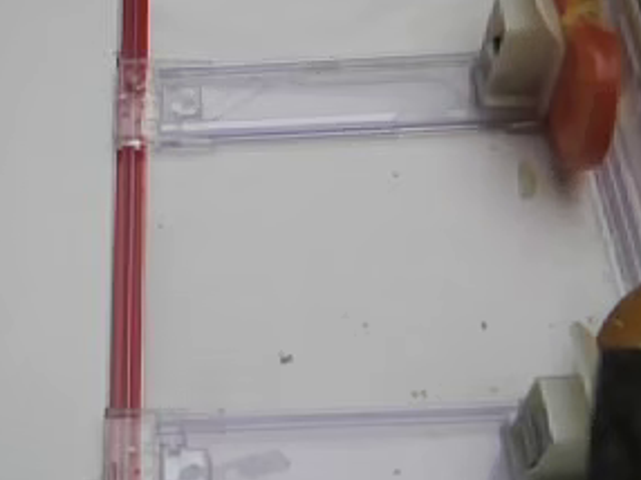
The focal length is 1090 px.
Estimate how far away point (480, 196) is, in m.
0.379
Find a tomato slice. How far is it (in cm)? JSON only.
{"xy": [581, 117], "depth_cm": 34.4}
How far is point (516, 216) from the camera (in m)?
0.374
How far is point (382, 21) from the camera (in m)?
0.424
